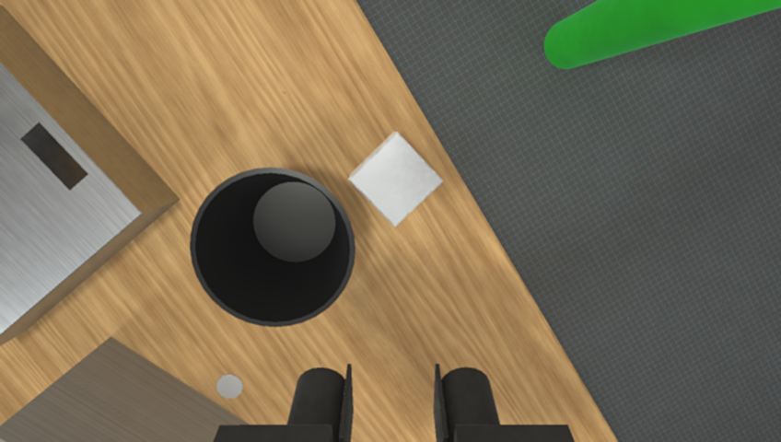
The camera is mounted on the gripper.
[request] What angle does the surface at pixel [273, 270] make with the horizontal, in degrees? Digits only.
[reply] 80
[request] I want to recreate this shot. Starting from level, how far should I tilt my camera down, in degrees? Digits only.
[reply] 79
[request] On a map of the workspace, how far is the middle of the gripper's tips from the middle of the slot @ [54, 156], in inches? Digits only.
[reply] 7.6
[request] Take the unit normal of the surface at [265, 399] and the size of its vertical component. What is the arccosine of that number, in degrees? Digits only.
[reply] 0
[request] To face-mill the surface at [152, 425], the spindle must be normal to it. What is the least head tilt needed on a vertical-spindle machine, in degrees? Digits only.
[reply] 90
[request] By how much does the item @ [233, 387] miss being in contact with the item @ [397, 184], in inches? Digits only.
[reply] 6.7
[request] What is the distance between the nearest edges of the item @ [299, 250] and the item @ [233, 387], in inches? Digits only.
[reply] 3.7
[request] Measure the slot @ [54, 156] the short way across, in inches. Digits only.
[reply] 0.6
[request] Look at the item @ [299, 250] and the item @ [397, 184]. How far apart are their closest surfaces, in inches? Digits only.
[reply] 0.6
